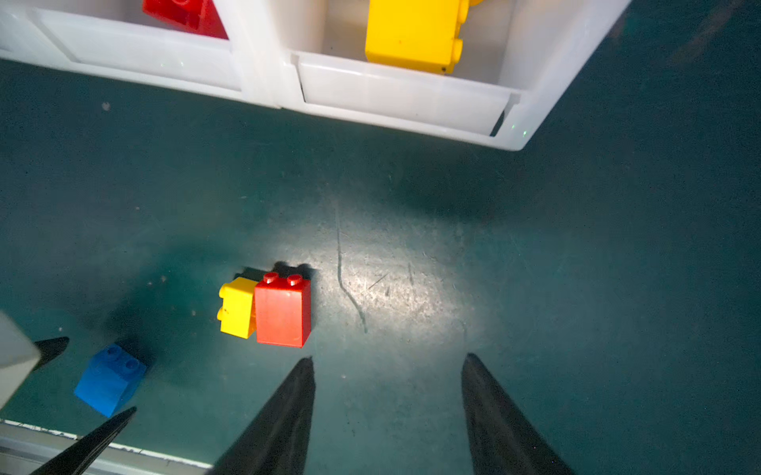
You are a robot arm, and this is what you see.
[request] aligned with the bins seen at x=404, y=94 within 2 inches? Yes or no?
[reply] No
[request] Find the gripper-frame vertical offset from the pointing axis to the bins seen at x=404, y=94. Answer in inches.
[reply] Up 3.2 inches.
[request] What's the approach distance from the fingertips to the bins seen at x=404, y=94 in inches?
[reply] About 2.7 inches.
